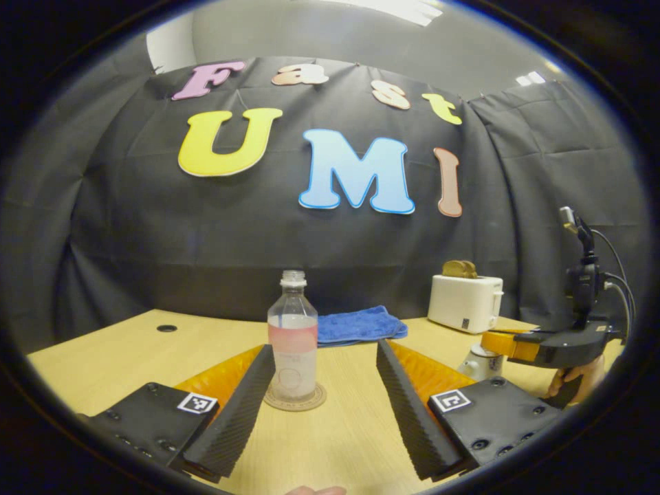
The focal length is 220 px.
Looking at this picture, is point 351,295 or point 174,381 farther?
point 351,295

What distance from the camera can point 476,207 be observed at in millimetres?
728

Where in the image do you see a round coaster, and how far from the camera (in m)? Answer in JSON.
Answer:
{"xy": [294, 399], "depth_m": 0.226}

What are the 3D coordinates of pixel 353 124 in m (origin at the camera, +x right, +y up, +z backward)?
(0.085, 0.491, -0.655)

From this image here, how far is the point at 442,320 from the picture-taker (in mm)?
570

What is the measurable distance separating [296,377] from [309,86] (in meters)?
1.006

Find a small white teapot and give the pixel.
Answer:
(479, 363)

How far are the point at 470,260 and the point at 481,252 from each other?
78mm

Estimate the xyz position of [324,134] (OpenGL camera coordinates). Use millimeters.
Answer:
(-16, 422, -633)

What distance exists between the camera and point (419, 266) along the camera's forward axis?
662mm

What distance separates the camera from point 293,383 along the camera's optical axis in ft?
0.730

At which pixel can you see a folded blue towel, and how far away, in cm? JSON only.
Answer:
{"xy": [359, 324], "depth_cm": 54.3}

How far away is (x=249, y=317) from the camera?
1.916 ft

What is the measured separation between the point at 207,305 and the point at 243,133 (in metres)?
0.637

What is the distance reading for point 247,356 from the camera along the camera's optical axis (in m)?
0.115

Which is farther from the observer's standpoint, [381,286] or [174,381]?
[381,286]

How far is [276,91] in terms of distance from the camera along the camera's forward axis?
2.059 feet

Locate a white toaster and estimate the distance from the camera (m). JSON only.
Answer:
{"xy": [465, 302], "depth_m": 0.495}

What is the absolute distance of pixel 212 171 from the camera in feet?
1.891

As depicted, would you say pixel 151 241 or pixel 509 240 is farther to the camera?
pixel 509 240

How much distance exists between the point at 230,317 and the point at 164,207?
1.488 ft
